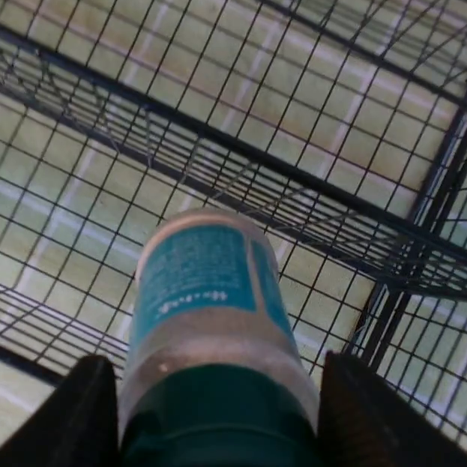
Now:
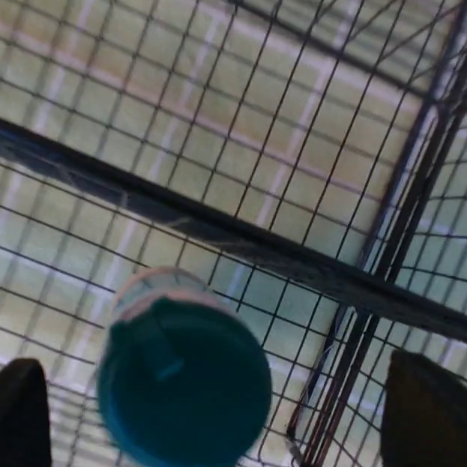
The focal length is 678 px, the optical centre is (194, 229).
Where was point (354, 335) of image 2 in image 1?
[386, 311]
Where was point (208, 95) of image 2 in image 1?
[262, 92]
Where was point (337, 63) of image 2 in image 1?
[378, 68]
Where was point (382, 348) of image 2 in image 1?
[412, 320]
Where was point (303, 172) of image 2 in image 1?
[344, 161]
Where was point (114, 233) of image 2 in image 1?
[172, 206]
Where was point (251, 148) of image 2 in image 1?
[298, 138]
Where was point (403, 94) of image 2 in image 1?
[437, 98]
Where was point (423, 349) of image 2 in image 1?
[448, 331]
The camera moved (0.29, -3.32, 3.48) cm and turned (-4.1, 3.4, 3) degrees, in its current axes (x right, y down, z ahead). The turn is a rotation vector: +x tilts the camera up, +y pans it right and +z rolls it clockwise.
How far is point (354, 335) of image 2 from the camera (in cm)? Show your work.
In image 1: (386, 311)
Lens distortion: small
Corrected for the turn = (386, 311) rotated by (4.1, -3.4, -3) degrees = (345, 252)
Shift in y = 252 - 335 = -83 px
Pixels from centre = 252 - 229 = 23 px
Depth = (focal length × move down - pixels from centre × move ahead) / shift = (678 × (-3.32) - 23 × 3.48) / (-83) = (-2250.96 - 80.04) / (-83) = -2331 / (-83) = 28.1 cm
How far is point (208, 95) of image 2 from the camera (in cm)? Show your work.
In image 1: (262, 92)
Lens distortion: small
Corrected for the turn = (262, 92) rotated by (4.1, -3.4, -3) degrees = (214, 39)
Shift in y = 39 - 95 = -56 px
Pixels from centre = 39 - 229 = -190 px
Depth = (focal length × move down - pixels from centre × move ahead) / shift = (678 × (-3.32) - (-190) × 3.48) / (-56) = (-2250.96 - (-661.2)) / (-56) = -1589.76 / (-56) = 28.4 cm
